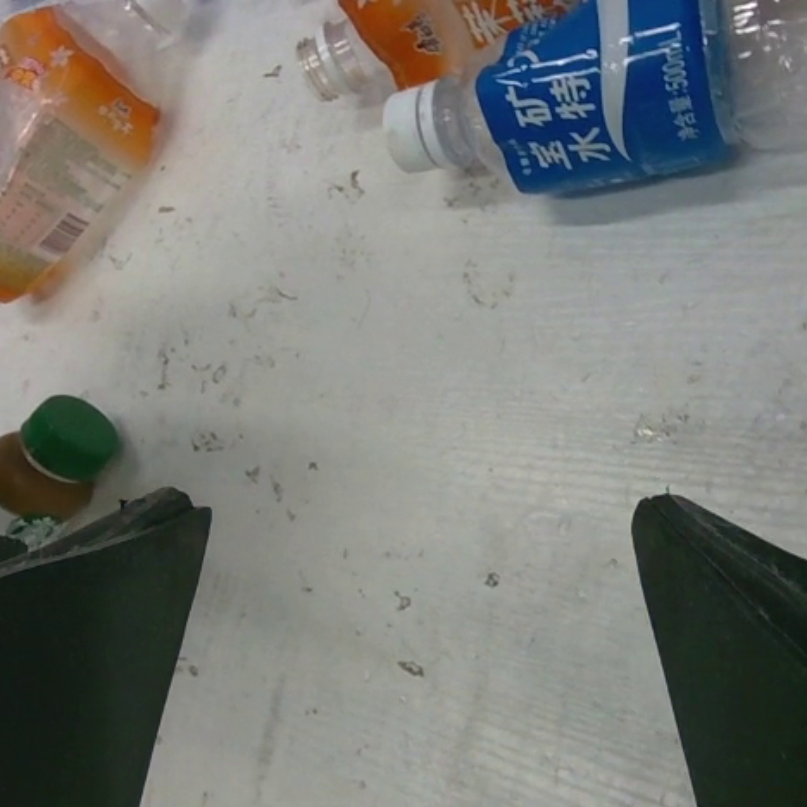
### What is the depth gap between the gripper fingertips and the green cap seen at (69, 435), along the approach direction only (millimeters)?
131 mm

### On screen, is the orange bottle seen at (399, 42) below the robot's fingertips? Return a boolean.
false

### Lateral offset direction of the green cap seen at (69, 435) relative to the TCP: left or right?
left

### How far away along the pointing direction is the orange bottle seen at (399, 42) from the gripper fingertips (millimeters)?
220 mm

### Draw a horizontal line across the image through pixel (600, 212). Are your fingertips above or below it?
below

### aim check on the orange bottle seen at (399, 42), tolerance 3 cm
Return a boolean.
true

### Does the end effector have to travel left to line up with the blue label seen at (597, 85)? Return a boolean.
false

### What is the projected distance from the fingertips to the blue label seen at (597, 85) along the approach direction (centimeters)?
13.1 cm

